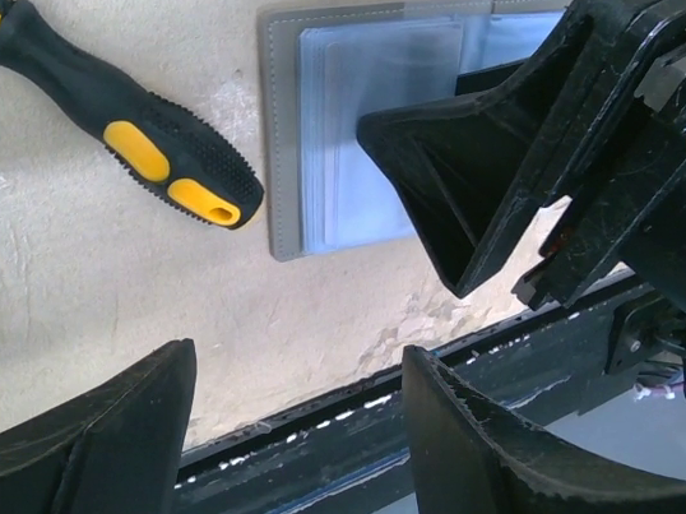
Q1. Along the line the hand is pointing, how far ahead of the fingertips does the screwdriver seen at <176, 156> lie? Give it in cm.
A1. 6.1 cm

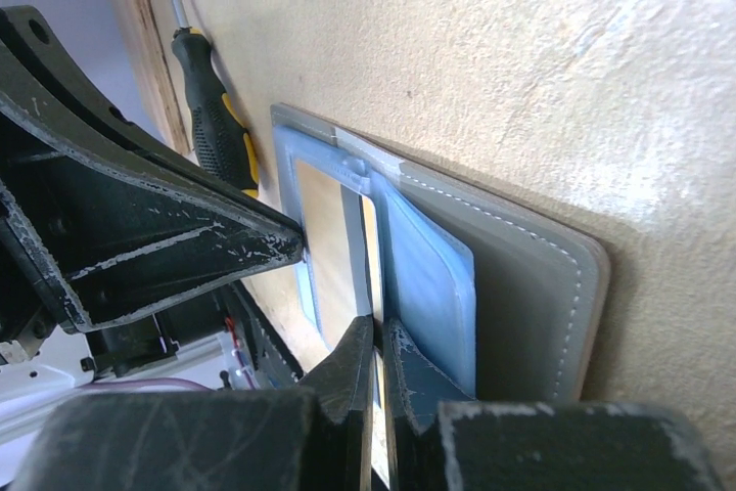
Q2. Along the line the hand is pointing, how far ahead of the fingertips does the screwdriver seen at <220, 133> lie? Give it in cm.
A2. 11.7 cm

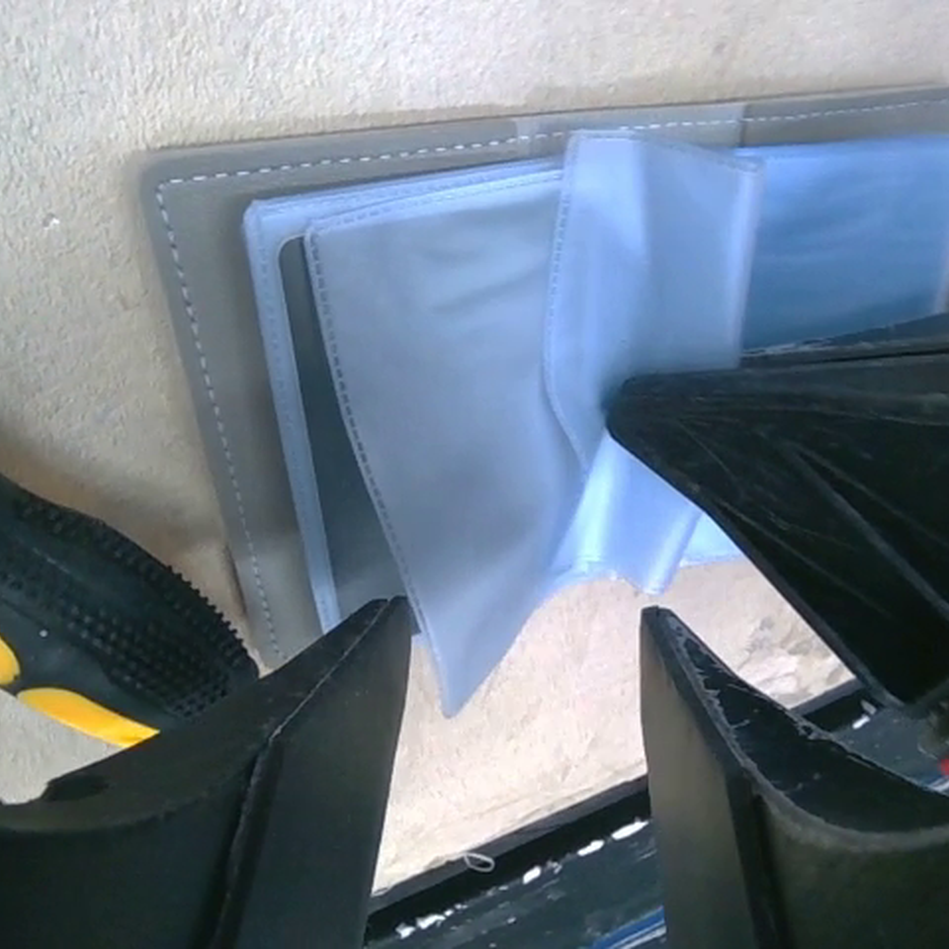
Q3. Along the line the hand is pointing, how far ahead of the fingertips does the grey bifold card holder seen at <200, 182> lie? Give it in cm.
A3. 3.6 cm

